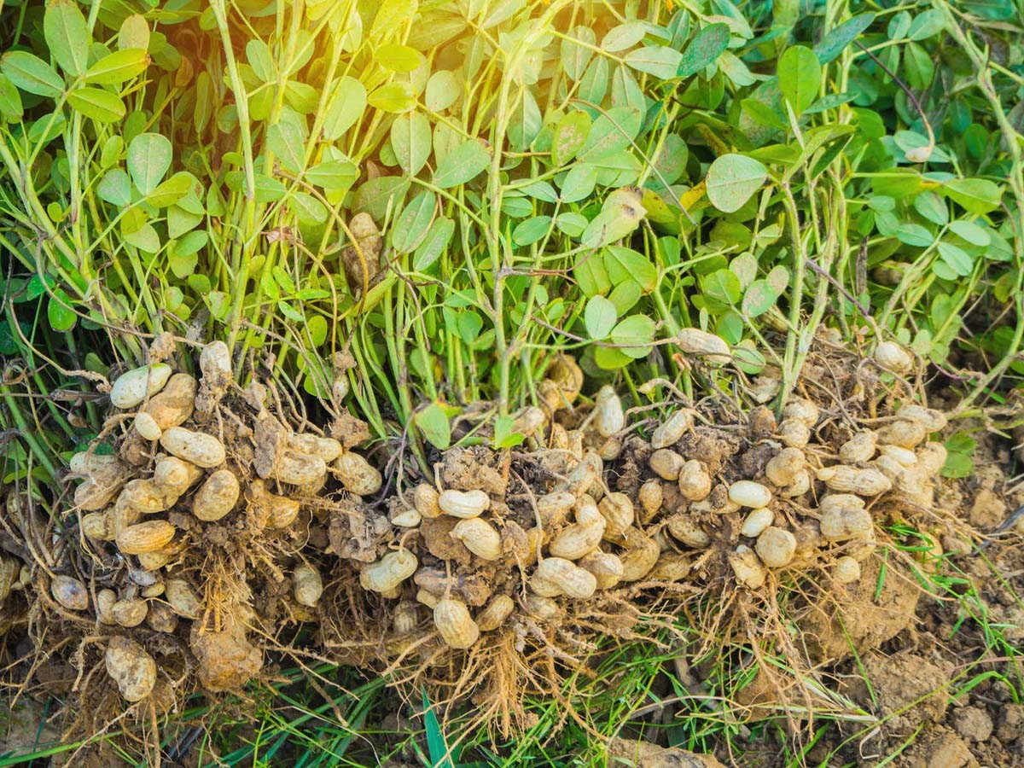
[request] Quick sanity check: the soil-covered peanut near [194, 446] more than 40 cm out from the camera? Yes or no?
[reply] yes
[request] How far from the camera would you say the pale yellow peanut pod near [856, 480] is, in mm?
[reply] about 632 mm
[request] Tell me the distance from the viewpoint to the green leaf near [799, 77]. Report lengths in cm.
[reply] about 62.7 cm
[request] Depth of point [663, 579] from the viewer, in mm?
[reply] about 652 mm
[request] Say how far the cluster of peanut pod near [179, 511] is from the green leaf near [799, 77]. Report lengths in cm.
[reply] about 35.5 cm
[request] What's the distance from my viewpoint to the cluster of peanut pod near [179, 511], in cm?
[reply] about 60.3 cm
